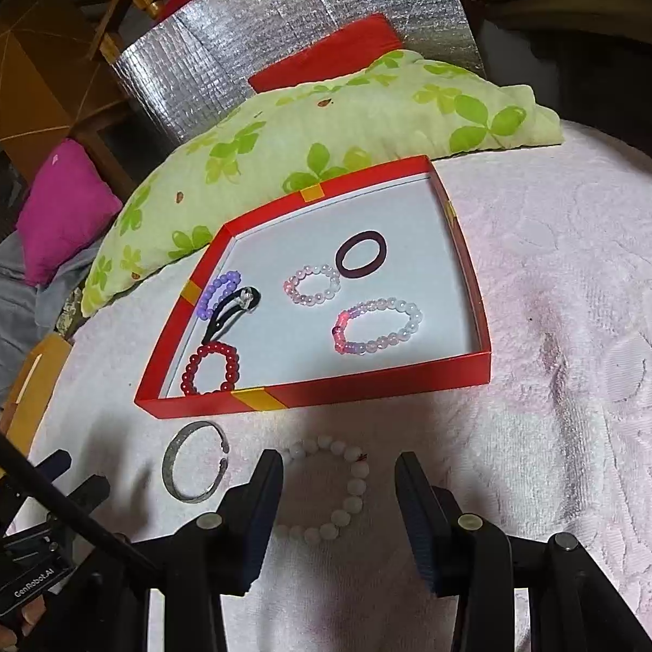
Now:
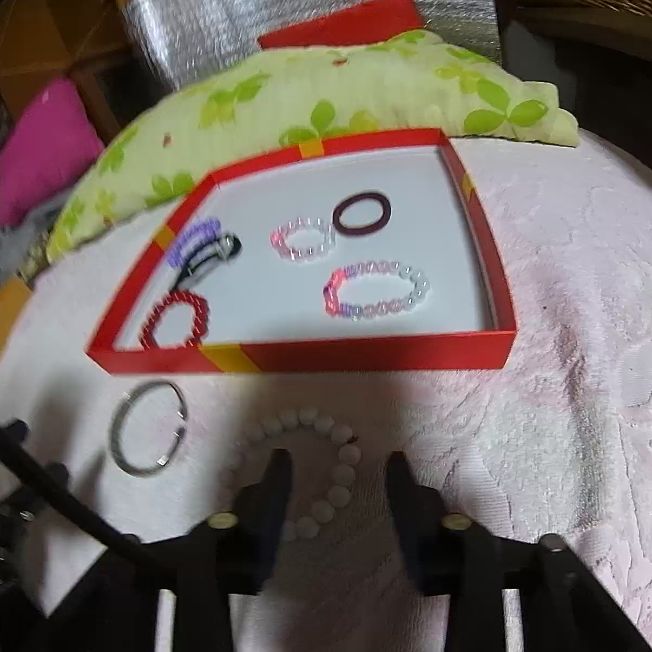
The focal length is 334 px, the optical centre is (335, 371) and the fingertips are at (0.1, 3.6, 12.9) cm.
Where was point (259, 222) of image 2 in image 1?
[273, 272]
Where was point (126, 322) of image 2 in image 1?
[168, 373]
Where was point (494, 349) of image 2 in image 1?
[478, 368]
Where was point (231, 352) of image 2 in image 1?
[260, 393]
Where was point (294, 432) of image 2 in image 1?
[315, 455]
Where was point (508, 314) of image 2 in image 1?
[486, 335]
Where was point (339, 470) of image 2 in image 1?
[352, 483]
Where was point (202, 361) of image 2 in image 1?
[236, 403]
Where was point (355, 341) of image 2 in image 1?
[361, 375]
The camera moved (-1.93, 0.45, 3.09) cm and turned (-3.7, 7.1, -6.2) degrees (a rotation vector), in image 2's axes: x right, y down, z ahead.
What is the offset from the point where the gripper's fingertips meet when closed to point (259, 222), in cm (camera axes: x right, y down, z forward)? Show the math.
In image 1: (273, 272)
Lens distortion: too large to triangulate
Estimated depth ≈ 26.2 cm
Right of the camera ≈ -6.6 cm
Down from the camera ≈ -12.9 cm
From the fingertips = (right, down, depth) - fingertips = (-6.6, -12.9, 26.2) - (0.1, 3.6, 12.9) = (-6.7, -16.5, 13.3) cm
Between the fingers? no
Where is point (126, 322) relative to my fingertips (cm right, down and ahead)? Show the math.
In image 1: (168, 373)
Lens distortion: too large to triangulate
Estimated depth ≈ 22.8 cm
Right of the camera ≈ -16.8 cm
Down from the camera ≈ -4.0 cm
From the fingertips = (right, down, depth) - fingertips = (-16.8, -4.0, 22.8) - (0.1, 3.6, 12.9) = (-16.9, -7.6, 9.9) cm
Between the fingers? no
